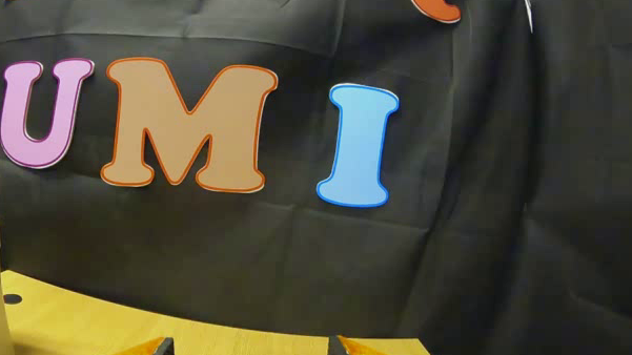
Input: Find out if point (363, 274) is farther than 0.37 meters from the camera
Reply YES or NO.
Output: YES.
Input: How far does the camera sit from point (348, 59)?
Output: Roughly 0.746 meters.
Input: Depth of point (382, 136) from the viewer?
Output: Roughly 0.751 meters.
